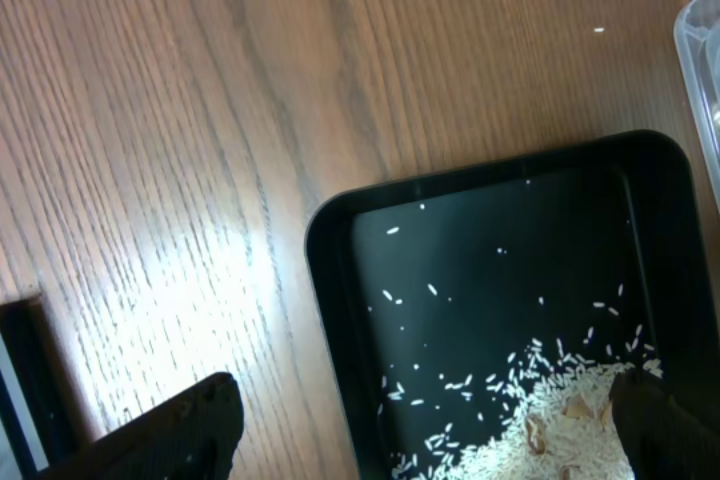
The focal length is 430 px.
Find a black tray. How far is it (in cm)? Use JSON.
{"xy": [586, 207], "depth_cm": 24.5}
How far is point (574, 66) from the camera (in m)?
0.24
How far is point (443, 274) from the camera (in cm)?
24.0
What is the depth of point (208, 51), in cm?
22.6
